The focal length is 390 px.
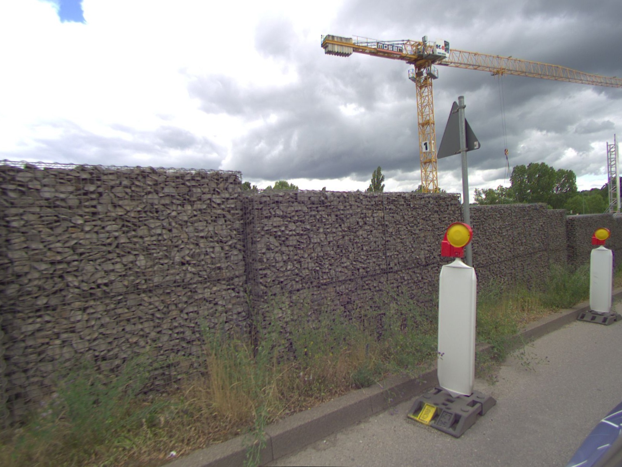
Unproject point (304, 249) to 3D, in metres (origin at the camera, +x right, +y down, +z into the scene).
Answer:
(-0.07, 0.17, 4.17)

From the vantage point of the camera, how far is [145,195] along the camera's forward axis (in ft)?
10.7

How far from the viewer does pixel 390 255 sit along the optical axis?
5.13m

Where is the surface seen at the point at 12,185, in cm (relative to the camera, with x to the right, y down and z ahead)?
(-207, -32, 264)

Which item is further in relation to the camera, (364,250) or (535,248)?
(535,248)

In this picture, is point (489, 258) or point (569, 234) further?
point (569, 234)

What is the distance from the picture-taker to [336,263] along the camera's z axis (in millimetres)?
4464

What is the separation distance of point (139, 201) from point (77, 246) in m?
0.59

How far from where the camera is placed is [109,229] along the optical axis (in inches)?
121

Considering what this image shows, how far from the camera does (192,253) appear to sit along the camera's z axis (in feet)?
11.7

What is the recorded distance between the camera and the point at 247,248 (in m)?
3.95

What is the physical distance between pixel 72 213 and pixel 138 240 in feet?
1.72

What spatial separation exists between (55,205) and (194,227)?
1.11 metres

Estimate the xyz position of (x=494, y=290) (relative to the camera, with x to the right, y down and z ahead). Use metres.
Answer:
(3.03, 0.91, 6.44)

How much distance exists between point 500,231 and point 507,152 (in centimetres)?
5953

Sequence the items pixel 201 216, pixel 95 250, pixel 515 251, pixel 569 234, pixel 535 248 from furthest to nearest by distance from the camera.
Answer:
pixel 569 234
pixel 535 248
pixel 515 251
pixel 201 216
pixel 95 250

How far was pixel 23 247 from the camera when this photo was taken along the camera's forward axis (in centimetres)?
269

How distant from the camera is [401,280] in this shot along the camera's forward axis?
5250 mm

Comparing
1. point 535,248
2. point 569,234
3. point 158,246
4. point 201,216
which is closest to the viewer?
point 158,246

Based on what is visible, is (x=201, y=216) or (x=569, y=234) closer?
(x=201, y=216)

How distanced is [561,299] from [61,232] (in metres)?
7.86

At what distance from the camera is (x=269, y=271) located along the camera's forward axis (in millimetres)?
3836

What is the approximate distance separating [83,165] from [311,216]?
2.22 m
